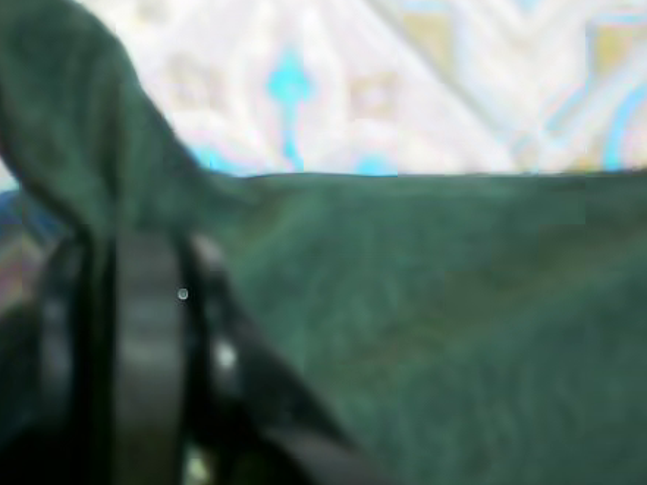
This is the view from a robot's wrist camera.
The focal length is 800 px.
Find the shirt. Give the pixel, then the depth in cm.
(644,389), 19.8 centimeters
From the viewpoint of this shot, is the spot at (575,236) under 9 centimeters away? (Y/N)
N
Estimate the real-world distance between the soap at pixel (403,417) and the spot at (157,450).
I'd need a view that shows the soap, and this one doesn't.
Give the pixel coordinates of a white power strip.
I can't see the white power strip here.
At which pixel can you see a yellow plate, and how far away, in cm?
I can't tell, because I don't see any yellow plate.
